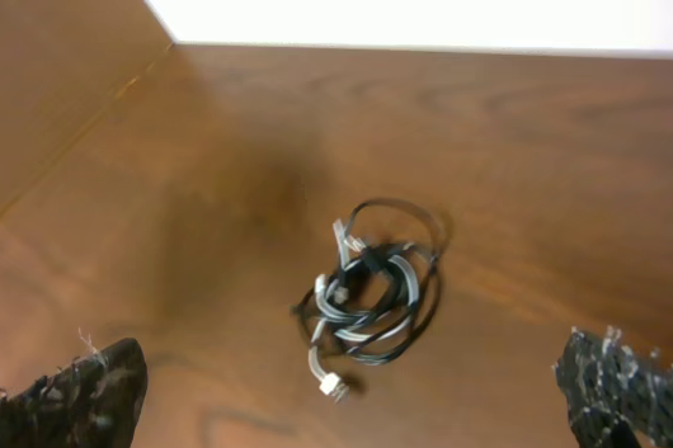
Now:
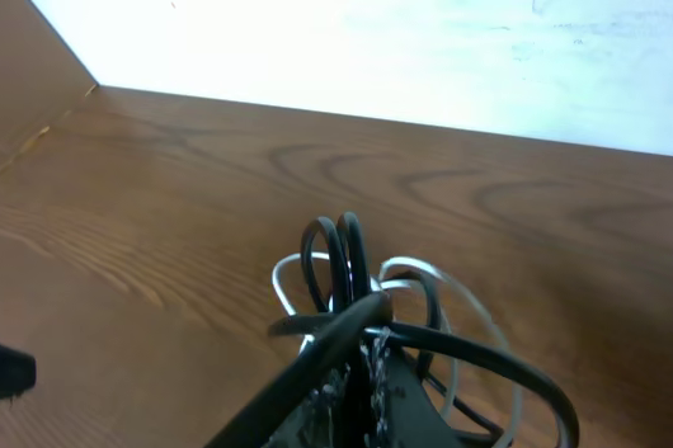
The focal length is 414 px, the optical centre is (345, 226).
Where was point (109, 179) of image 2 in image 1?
[182, 114]
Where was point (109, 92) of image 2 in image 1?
[183, 48]
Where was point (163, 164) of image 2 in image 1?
[224, 99]
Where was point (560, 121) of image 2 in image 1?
[573, 25]
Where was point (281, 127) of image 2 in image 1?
[323, 61]
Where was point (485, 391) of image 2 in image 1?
[474, 254]
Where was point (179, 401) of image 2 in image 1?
[228, 268]
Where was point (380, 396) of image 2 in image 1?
on the gripper
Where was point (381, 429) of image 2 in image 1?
on the gripper
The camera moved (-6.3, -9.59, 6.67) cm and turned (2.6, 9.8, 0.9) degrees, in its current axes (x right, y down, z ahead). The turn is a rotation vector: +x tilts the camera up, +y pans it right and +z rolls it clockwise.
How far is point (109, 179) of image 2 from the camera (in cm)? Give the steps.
In image 1: (182, 114)
Lens distortion: small
Without the rotation = (182, 114) rotated by (-2.6, -9.8, -0.9) degrees = (94, 128)
Parallax in y = 128 - 179 = -51 px
Pixels from centre = 128 - 226 = -98 px
Depth = (focal length * move down - pixels from centre * move ahead) / parallax = (414 * (-9.59) - (-98) * 6.67) / (-51) = (-3970.26 - (-653.66)) / (-51) = -3316.6 / (-51) = 65.0 cm
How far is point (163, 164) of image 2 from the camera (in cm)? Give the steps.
In image 1: (224, 99)
Lens distortion: small
Without the rotation = (224, 99) rotated by (-2.6, -9.8, -0.9) degrees = (142, 114)
Parallax in y = 114 - 164 = -50 px
Pixels from centre = 114 - 226 = -112 px
Depth = (focal length * move down - pixels from centre * move ahead) / parallax = (414 * (-9.59) - (-112) * 6.67) / (-50) = (-3970.26 - (-747.04)) / (-50) = -3223.22 / (-50) = 64.5 cm
